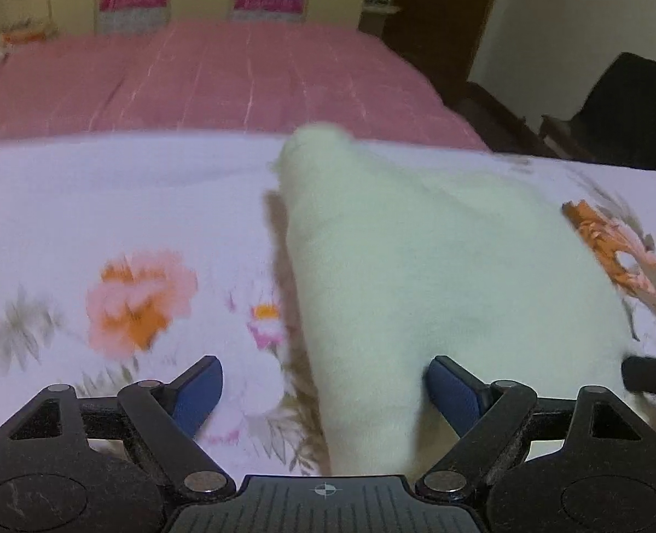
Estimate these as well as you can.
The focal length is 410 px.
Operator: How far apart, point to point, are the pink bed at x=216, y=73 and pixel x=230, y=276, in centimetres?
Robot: About 106.3 cm, straight-line.
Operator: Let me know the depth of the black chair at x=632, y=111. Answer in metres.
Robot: It's about 1.549 m away.
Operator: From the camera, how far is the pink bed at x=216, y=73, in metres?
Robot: Estimated at 1.068 m.
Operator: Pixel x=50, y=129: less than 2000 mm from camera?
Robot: yes
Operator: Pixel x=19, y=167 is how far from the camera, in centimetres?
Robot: About 24.1 cm from the camera.
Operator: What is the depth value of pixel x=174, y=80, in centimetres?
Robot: The camera is 99.3 cm from pixel x=174, y=80.
